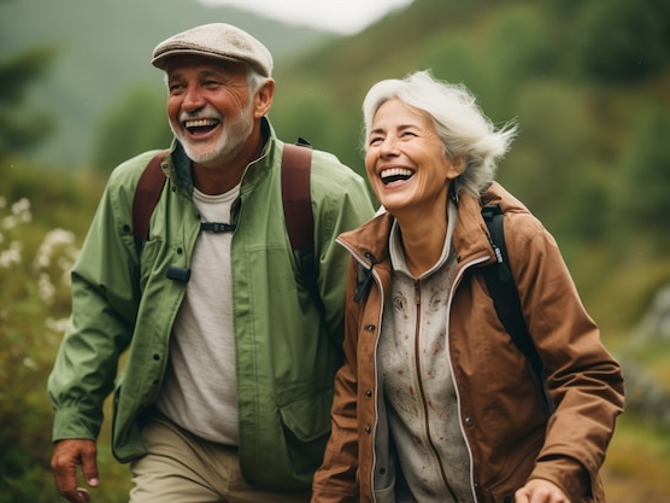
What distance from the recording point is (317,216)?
4.24m

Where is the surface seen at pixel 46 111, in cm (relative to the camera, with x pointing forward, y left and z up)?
(3682, 1132, 548)

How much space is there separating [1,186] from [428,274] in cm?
1314

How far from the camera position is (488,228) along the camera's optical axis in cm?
355

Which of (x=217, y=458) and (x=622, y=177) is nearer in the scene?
(x=217, y=458)

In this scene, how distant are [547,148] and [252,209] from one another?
2399 inches

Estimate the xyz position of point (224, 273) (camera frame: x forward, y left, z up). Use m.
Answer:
(4.24, 0.50, -0.10)

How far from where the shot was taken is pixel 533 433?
3.53 metres

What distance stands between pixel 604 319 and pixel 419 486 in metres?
43.4

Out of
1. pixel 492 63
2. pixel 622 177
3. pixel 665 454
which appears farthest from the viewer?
pixel 492 63

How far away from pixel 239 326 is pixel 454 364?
1.11 metres

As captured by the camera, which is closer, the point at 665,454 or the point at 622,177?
the point at 665,454

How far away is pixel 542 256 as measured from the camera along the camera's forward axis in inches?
133

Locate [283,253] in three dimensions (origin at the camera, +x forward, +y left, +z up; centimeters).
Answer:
(421, 23, -1)

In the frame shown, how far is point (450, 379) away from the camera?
3.53 m

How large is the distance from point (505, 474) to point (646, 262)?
53.0 m

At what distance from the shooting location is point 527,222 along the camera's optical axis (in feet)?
11.4

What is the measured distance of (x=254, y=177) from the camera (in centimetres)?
431

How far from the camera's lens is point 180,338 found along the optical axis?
430cm

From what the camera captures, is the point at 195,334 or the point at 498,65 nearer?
the point at 195,334

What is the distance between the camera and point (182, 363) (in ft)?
14.2

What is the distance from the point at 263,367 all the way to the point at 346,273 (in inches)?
22.0

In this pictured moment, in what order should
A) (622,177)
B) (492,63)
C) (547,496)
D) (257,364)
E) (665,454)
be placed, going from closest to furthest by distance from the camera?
(547,496) → (257,364) → (665,454) → (622,177) → (492,63)
